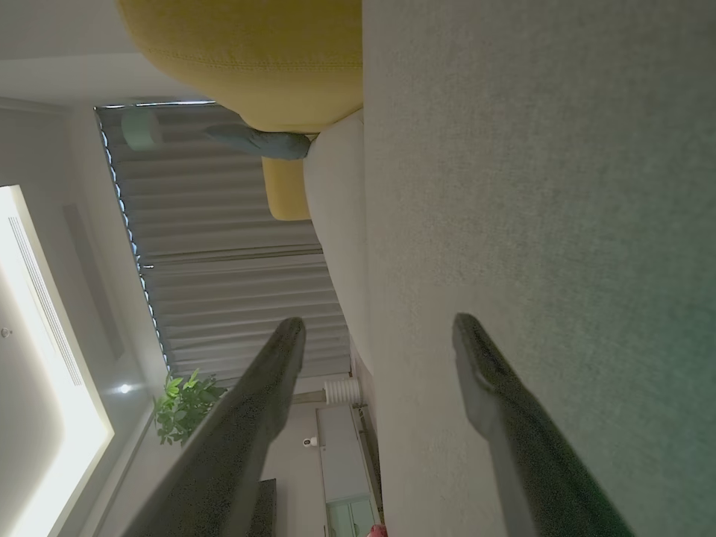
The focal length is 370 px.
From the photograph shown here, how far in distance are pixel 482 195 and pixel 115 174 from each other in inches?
162.14

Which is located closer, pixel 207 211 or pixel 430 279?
pixel 430 279

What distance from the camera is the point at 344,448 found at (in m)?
2.84

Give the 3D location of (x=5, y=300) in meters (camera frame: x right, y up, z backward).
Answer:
(-2.452, -0.224, -2.559)

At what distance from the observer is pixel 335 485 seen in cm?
250.7

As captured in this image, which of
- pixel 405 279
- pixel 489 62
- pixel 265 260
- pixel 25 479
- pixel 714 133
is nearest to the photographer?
pixel 714 133

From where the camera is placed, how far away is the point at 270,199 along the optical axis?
9.747 feet

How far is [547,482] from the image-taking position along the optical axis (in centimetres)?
5.6

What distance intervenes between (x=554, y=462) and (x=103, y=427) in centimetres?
413.9

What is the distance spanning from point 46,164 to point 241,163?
1.50 m

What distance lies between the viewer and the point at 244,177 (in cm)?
368.4

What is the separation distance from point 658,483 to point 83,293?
13.315 ft

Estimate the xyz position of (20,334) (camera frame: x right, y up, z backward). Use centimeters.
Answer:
(-243.4, -47.5, -264.0)

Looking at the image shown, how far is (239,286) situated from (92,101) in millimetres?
1973

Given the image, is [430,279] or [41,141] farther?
[41,141]

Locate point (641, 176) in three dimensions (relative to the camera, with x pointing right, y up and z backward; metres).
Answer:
(0.070, 0.023, -0.089)

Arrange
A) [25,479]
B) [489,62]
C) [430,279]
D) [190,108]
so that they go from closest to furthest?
1. [489,62]
2. [430,279]
3. [25,479]
4. [190,108]

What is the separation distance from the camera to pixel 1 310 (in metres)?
2.51

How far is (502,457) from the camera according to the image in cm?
6.8

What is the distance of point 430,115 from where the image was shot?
19.4cm

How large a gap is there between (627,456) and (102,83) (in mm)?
2865

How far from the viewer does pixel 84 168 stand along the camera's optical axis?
3.40 meters

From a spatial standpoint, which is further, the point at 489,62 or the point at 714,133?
the point at 489,62
